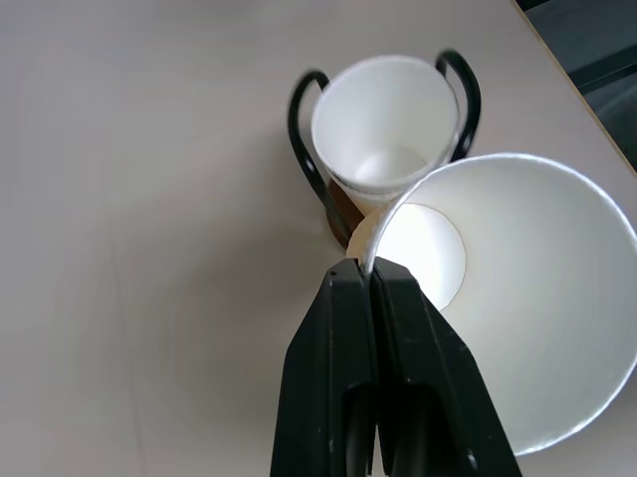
<question>Need depth of the point at (x=419, y=96) from the camera. Roughly is fine.</question>
<answer>22 cm</answer>
<question>Could you estimate how far the point at (x=439, y=202) is from the camera? Roughly is fine.</question>
<answer>16 cm</answer>
<question>the depth at the held cup at pixel (x=517, y=328)? Roughly is fine.</question>
<answer>13 cm</answer>
